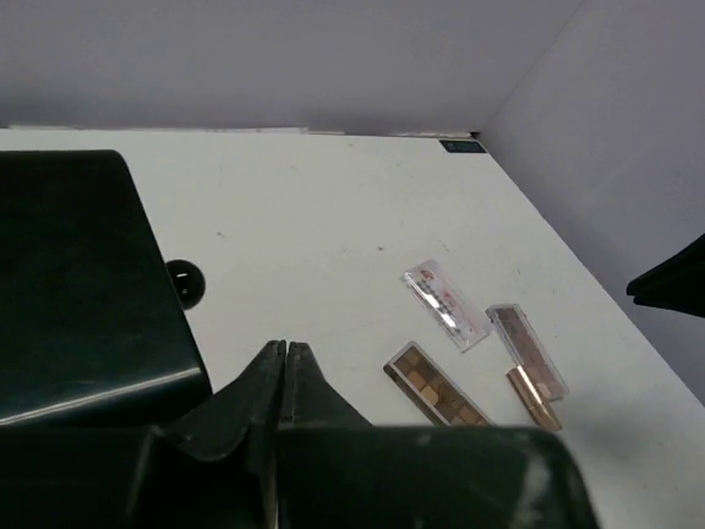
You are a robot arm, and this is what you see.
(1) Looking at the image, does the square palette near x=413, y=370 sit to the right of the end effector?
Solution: Yep
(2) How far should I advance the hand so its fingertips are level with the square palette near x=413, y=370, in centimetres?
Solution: 18.2
